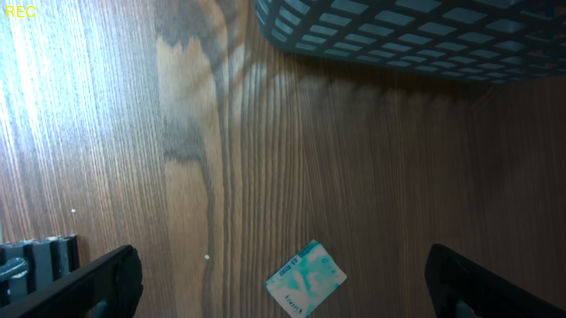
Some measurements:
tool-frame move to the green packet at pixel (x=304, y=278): right by 0.9 inches; down by 7.0 inches; forward by 5.8 inches
